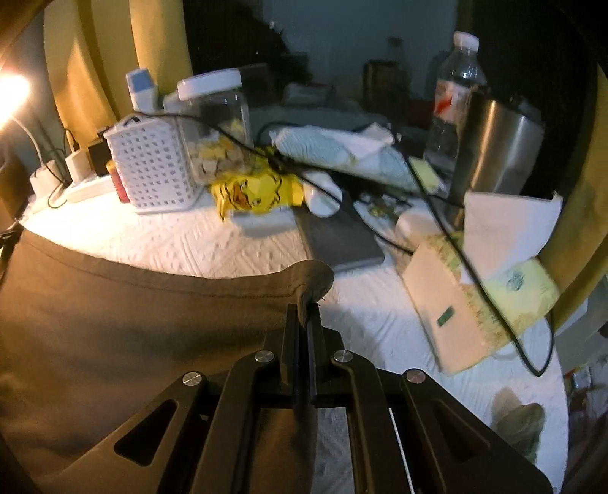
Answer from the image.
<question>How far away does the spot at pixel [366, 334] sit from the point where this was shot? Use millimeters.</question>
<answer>147 mm</answer>
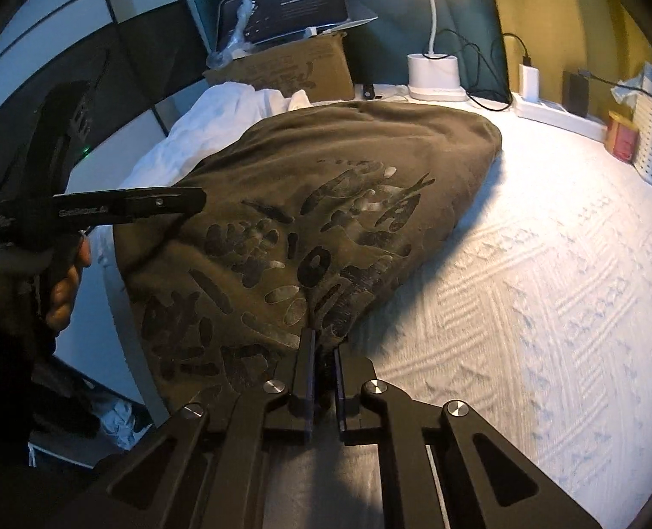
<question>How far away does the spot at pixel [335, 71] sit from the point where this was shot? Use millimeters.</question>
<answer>352 mm</answer>
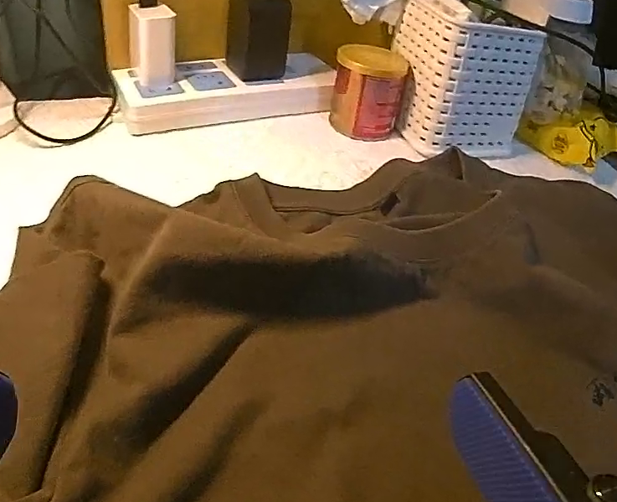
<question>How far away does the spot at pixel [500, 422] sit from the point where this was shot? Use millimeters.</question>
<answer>91 mm</answer>
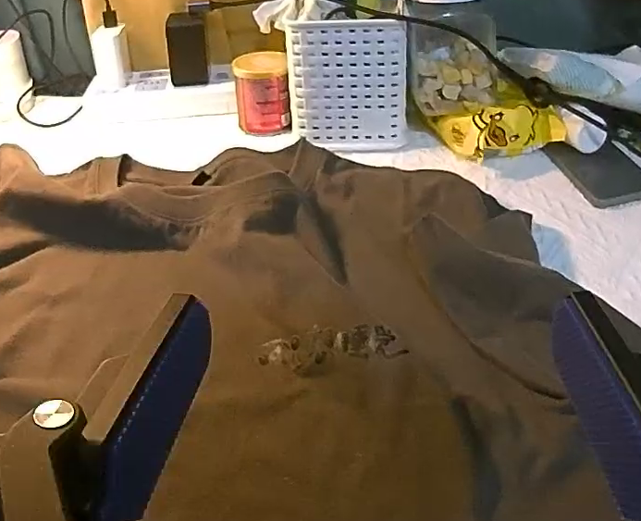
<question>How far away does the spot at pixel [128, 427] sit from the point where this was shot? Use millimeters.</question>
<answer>81 mm</answer>
